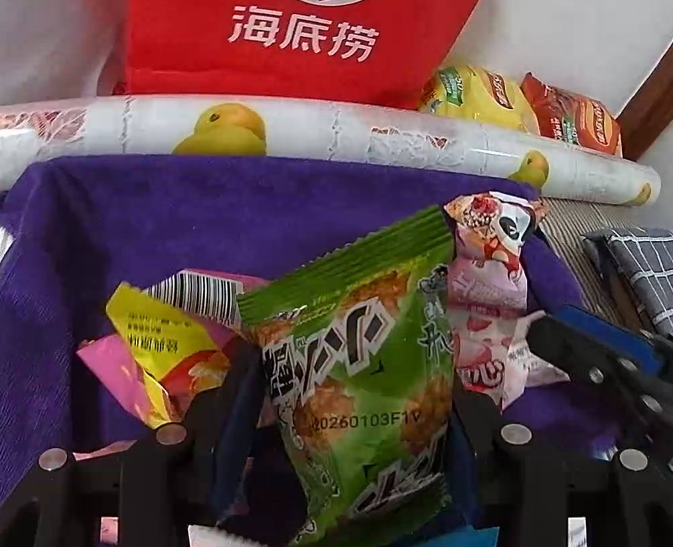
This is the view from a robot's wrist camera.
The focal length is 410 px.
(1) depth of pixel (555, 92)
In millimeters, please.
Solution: 411mm
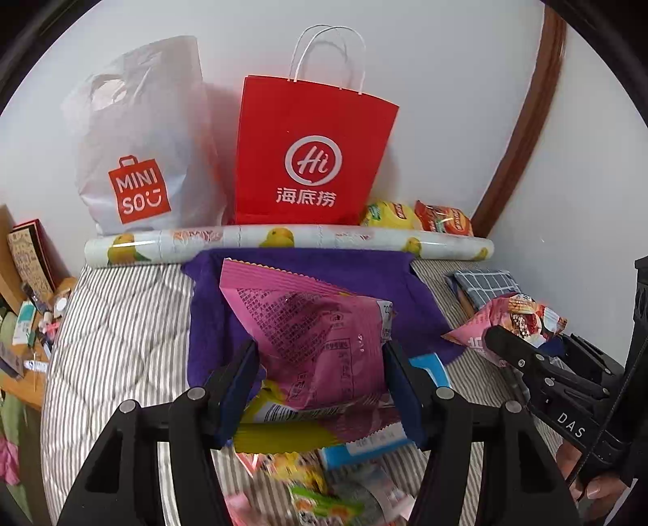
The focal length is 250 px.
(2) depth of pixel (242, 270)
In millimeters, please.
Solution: 101mm
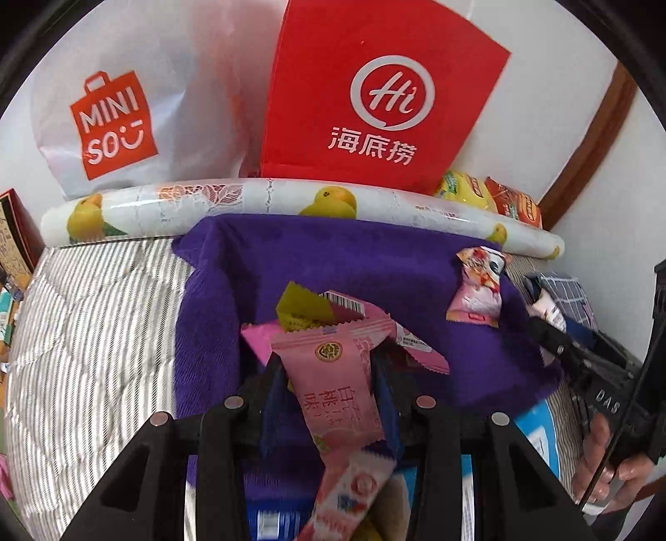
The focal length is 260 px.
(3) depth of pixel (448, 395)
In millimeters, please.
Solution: 191mm
